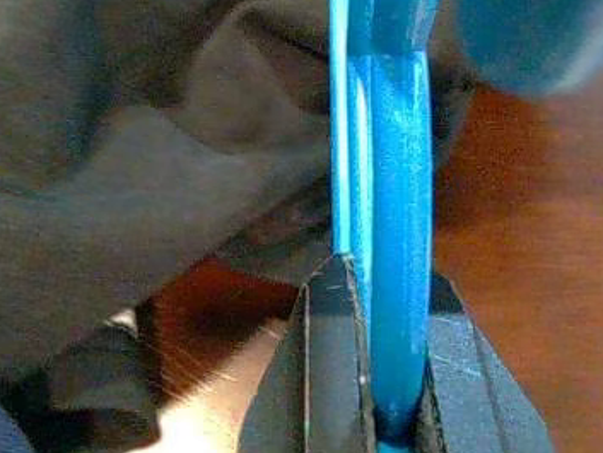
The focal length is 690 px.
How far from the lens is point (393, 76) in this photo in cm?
6.7

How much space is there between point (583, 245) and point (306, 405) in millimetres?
207

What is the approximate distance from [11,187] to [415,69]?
12.4cm

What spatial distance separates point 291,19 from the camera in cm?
21.9

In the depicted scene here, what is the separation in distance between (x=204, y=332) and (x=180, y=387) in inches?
0.71

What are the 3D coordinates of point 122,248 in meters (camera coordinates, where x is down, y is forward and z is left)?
(0.005, 0.160, 0.041)

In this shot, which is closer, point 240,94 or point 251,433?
point 251,433

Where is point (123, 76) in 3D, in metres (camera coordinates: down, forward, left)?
(-0.042, 0.192, 0.050)

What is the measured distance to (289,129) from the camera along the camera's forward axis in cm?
21.4

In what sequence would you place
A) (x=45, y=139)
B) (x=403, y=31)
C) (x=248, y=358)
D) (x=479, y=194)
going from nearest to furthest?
(x=403, y=31)
(x=45, y=139)
(x=248, y=358)
(x=479, y=194)

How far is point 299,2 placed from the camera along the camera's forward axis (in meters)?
0.224

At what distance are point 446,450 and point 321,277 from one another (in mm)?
31

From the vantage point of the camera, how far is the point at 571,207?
10.31 inches

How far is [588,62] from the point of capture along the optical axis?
0.069 meters

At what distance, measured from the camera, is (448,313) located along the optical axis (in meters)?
0.085

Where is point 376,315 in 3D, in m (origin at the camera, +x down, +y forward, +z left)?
(0.009, 0.073, -0.008)

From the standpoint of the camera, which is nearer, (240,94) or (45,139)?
(45,139)

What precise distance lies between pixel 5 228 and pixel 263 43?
4.04 inches

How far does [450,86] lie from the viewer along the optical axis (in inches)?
8.88

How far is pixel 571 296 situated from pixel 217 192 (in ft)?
0.438

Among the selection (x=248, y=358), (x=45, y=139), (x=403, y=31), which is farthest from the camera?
(x=248, y=358)

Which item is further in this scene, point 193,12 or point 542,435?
point 193,12

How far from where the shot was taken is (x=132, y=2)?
18.5cm
